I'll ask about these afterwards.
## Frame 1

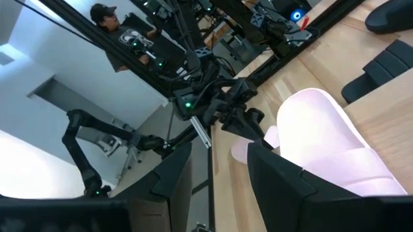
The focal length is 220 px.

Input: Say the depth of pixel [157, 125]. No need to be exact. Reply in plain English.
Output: Approximately 430 cm.
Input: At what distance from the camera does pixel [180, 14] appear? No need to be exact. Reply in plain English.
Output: Estimated at 50 cm.
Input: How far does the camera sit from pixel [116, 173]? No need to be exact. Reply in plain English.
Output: 392 cm, roughly.
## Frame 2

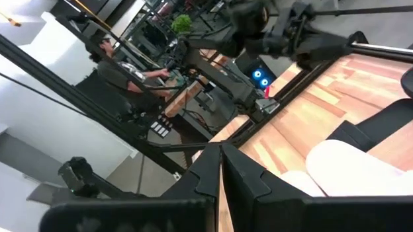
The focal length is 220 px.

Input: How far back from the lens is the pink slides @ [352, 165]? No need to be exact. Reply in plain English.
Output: It's 30 cm away.
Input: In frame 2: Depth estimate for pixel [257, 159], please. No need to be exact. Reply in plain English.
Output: Somewhere near 70 cm.
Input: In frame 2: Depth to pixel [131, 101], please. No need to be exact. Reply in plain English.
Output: Around 197 cm.
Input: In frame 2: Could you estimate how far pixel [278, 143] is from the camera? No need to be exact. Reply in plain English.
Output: Its depth is about 69 cm.
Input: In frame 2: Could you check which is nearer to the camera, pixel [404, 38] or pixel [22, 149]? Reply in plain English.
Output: Pixel [404, 38] is nearer the lens.
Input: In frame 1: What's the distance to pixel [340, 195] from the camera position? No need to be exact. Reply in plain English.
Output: Looks like 6 cm.
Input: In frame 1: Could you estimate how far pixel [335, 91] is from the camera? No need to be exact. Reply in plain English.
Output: Approximately 47 cm.
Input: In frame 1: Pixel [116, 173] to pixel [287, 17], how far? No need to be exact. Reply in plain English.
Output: Close to 366 cm.
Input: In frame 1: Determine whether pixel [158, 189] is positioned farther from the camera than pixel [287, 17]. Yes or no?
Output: No
